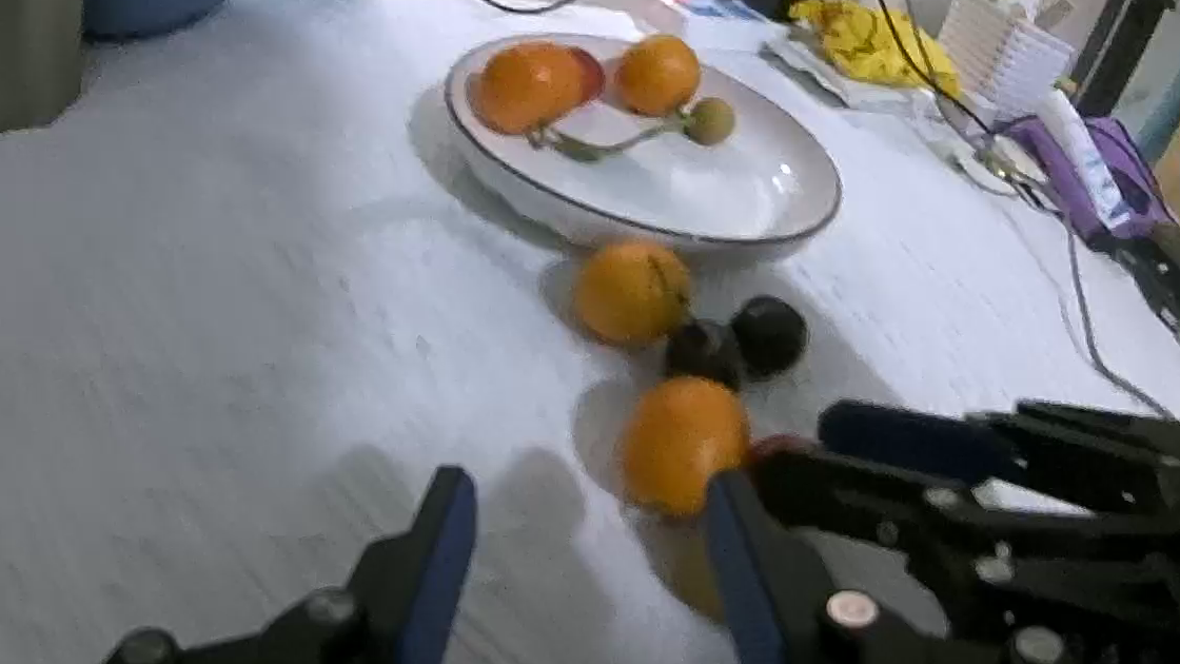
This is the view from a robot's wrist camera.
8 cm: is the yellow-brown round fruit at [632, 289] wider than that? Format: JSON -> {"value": false}
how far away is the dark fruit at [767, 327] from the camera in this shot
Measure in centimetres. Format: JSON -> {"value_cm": 20.4}
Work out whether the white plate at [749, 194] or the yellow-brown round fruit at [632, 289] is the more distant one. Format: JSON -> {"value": "white plate"}
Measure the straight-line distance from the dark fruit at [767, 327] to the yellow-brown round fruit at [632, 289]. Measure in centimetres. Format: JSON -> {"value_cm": 4.9}
